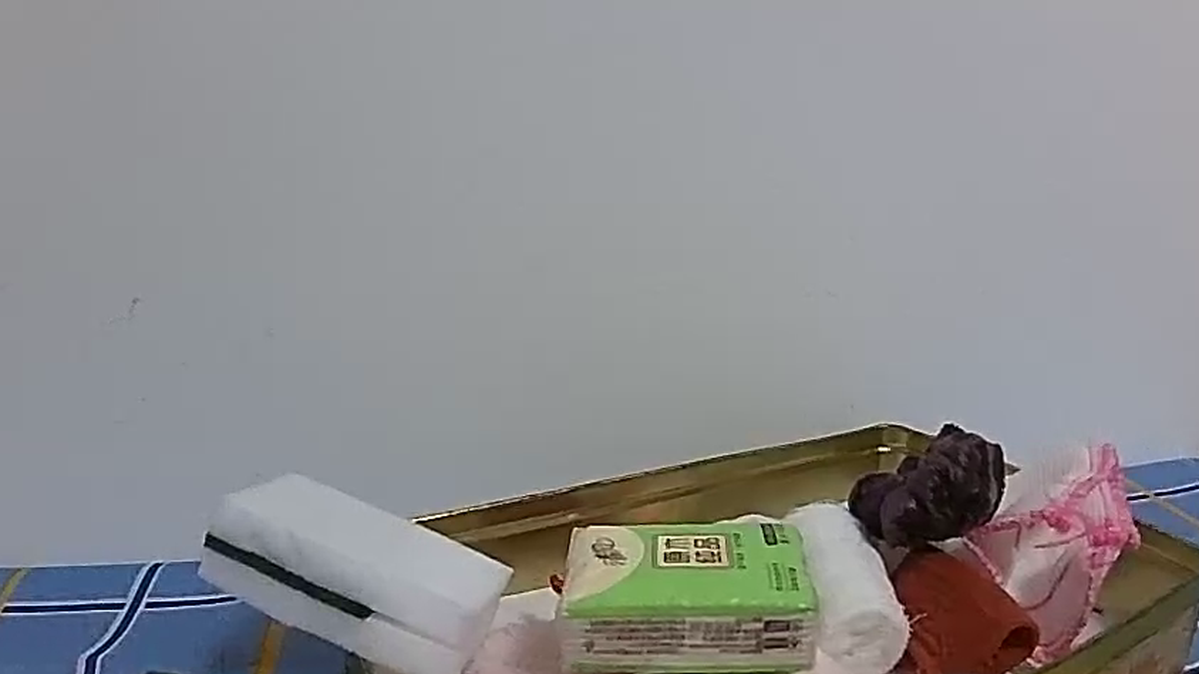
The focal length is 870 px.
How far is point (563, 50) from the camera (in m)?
0.385
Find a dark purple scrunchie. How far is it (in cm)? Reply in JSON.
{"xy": [938, 484], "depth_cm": 28.3}
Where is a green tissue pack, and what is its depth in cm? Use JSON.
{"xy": [690, 596], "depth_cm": 22.8}
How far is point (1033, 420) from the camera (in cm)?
47.8
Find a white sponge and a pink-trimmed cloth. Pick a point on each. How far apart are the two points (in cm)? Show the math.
White sponge: pixel (347, 578), depth ≈ 27.3 cm
Pink-trimmed cloth: pixel (1060, 542), depth ≈ 26.3 cm
Difference across the image ≈ 24.3 cm
Depth difference = 27.3 - 26.3 = 1.0 cm
Straight-line distance = sqrt(difference across the image^2 + depth difference^2) = sqrt(24.3^2 + 1.0^2) = 24.3 cm
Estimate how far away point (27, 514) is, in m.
0.428
